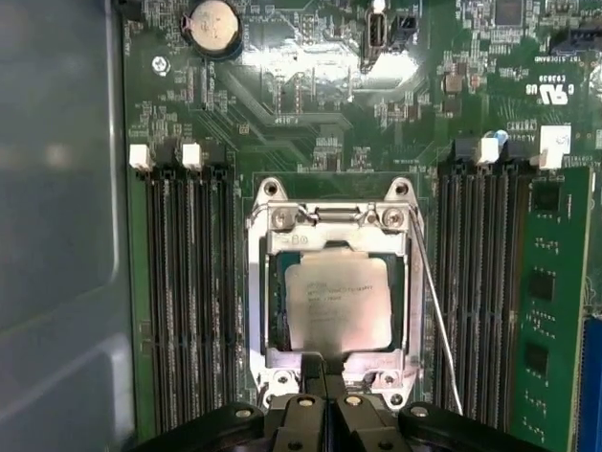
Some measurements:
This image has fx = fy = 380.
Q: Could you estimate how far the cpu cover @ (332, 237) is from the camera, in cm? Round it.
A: 16
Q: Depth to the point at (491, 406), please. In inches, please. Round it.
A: 7
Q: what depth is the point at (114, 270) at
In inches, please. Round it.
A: 6
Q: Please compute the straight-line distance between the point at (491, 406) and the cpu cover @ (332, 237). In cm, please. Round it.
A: 10
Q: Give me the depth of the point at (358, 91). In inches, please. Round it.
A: 6
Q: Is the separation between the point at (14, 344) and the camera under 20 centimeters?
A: yep
